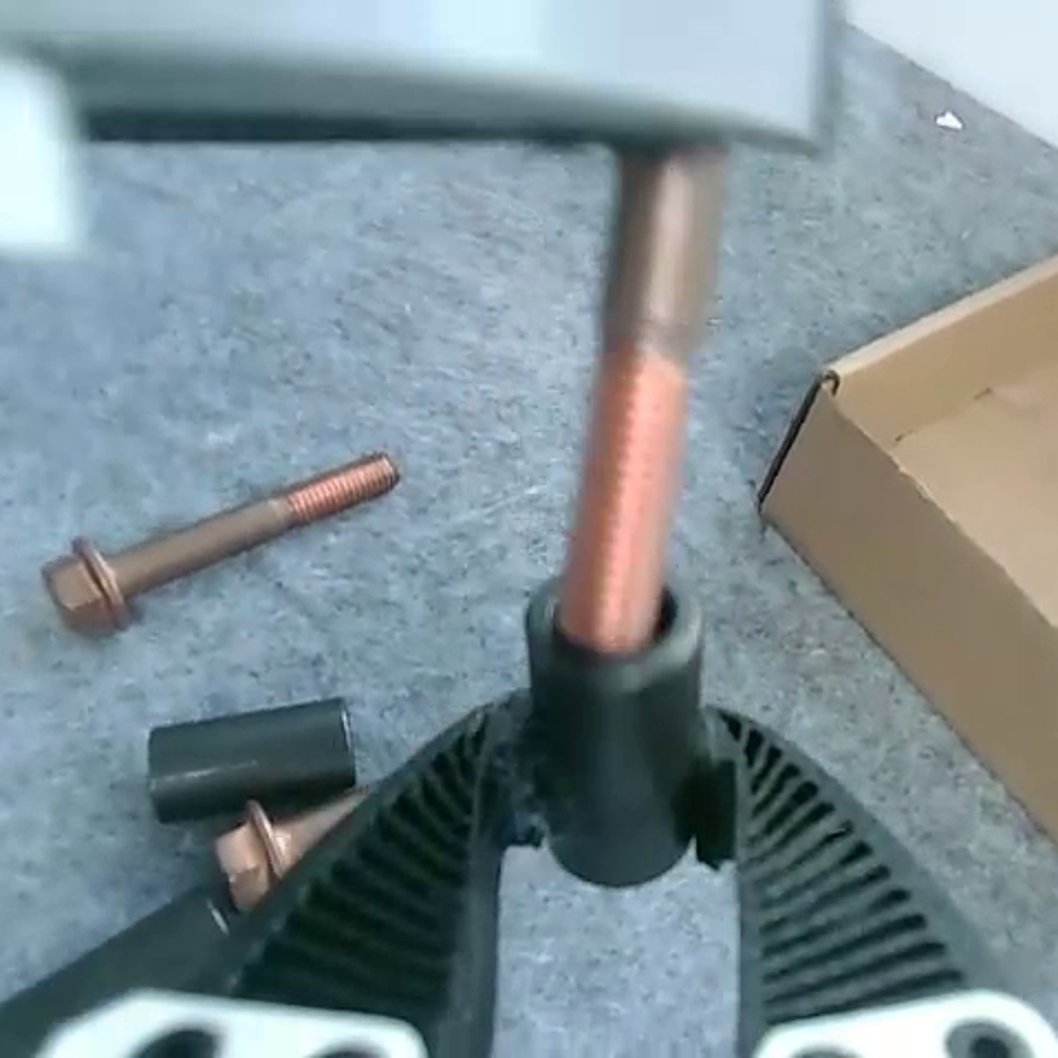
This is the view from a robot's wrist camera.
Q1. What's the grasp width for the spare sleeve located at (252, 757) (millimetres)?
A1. About 16 millimetres.

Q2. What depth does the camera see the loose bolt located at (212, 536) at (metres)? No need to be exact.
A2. About 0.21 metres.

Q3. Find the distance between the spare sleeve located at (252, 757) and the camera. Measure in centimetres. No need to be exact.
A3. About 18 centimetres.

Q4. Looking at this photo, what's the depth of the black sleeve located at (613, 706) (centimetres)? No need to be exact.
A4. About 10 centimetres.

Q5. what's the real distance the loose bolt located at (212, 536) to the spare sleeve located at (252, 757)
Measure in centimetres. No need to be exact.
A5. About 5 centimetres.

